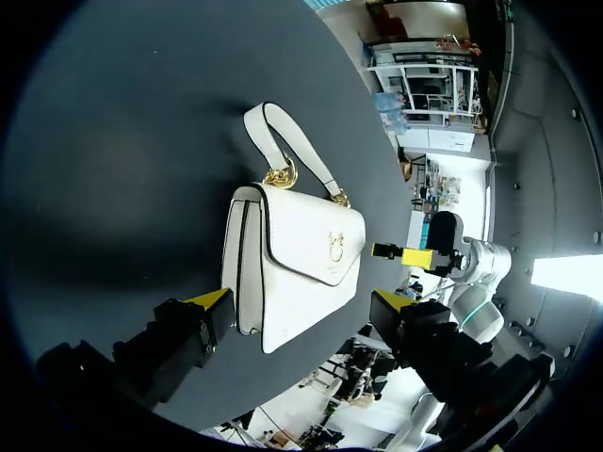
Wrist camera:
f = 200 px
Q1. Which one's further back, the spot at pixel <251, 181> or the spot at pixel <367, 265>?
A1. the spot at pixel <367, 265>

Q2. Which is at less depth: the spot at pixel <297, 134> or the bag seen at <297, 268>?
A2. the bag seen at <297, 268>

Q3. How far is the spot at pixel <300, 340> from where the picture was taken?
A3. 0.296 metres

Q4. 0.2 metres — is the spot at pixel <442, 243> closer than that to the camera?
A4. no

